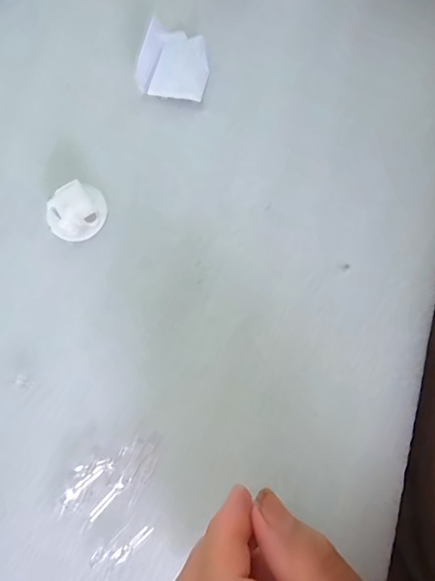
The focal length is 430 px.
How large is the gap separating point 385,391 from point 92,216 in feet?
0.593

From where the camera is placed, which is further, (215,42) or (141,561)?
(215,42)

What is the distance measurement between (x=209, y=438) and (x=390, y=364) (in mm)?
100

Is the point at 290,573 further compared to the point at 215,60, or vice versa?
the point at 215,60

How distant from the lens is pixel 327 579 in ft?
0.478

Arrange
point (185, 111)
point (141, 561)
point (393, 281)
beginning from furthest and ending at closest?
1. point (185, 111)
2. point (393, 281)
3. point (141, 561)

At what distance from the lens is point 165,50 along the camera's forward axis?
252 mm

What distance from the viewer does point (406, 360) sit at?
0.715 ft

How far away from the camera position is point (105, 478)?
21.1 centimetres

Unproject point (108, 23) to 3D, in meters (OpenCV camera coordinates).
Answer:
(-0.066, -0.160, 0.261)

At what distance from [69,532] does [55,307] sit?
4.36 inches

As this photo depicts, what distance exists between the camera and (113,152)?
246 mm

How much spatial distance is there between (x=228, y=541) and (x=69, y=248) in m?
0.165

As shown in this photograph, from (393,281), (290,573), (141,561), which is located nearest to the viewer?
(290,573)

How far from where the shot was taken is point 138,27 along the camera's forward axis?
25.5 centimetres

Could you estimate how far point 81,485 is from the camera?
0.693 feet

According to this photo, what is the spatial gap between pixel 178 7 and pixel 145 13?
0.066ft

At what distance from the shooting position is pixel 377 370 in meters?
0.218

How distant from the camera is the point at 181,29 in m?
0.253

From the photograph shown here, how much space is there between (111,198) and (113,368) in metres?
0.093

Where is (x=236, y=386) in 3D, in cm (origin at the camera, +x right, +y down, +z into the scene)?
(1.0, 5.1, 22.6)

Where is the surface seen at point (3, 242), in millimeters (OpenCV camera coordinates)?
(-116, -26, 236)

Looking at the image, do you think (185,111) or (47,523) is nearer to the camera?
(47,523)
